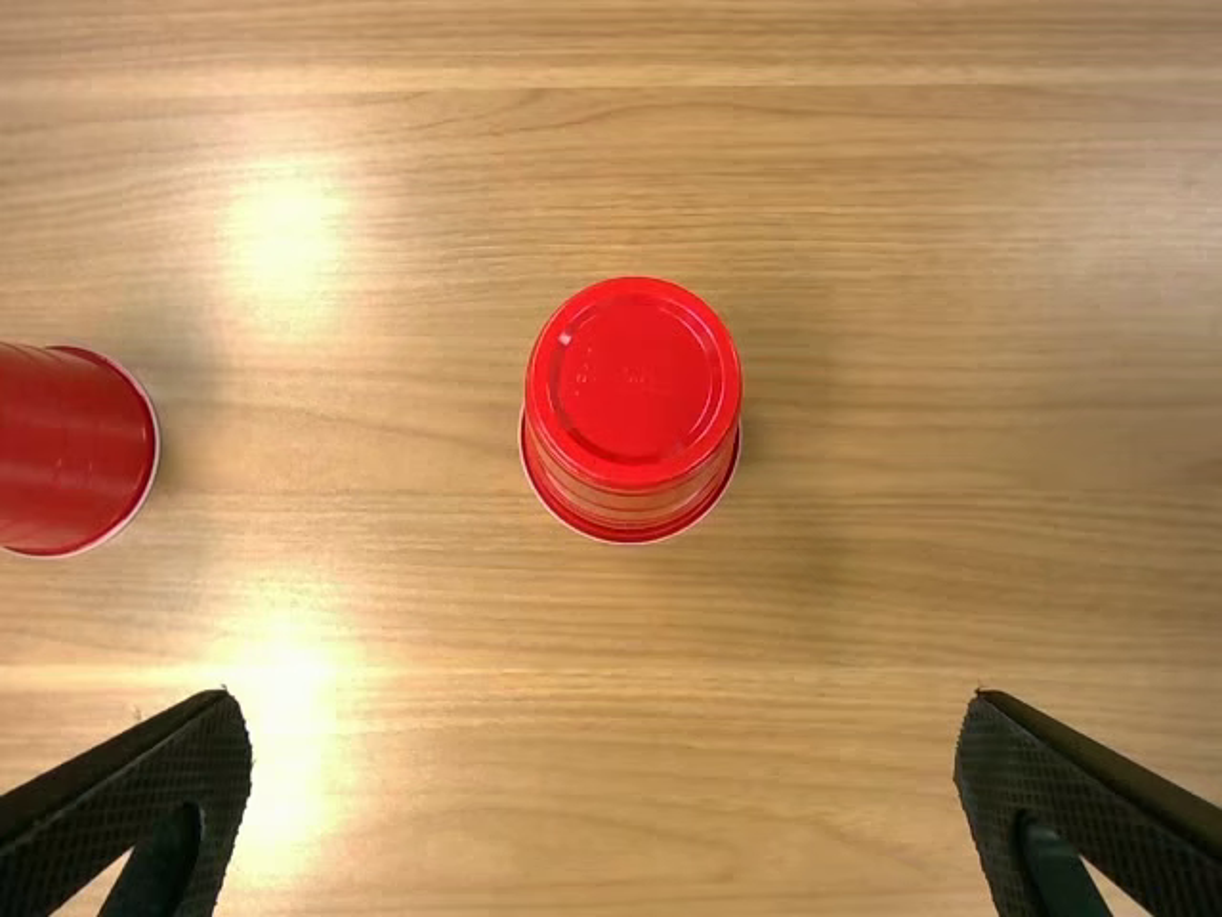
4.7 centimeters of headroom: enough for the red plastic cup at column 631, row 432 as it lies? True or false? False.
